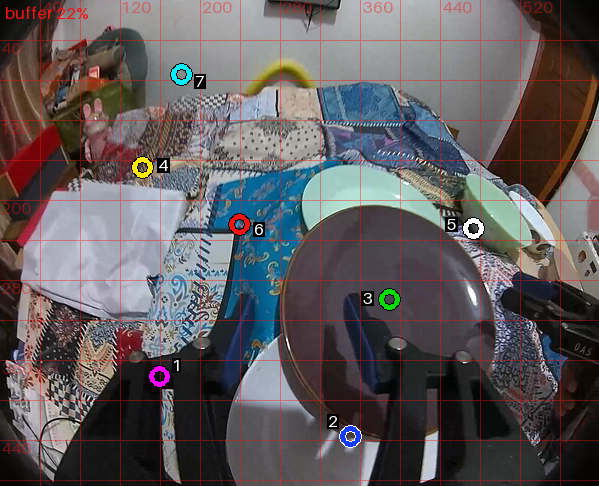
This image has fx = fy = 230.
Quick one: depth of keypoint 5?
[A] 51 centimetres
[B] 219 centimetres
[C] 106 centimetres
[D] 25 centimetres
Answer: D
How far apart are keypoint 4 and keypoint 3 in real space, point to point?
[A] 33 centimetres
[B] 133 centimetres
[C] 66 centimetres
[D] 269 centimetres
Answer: C
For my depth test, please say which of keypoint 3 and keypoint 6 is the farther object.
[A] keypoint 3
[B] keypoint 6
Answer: B
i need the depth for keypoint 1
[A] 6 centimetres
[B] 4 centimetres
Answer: A
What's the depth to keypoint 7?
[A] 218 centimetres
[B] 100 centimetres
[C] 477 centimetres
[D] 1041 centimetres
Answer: B
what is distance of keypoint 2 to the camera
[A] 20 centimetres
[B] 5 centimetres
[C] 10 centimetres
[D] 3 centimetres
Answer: C
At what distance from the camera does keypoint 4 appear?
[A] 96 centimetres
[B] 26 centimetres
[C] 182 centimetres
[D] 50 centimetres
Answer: D
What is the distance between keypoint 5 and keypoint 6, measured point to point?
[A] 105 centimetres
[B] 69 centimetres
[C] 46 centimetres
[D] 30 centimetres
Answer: D
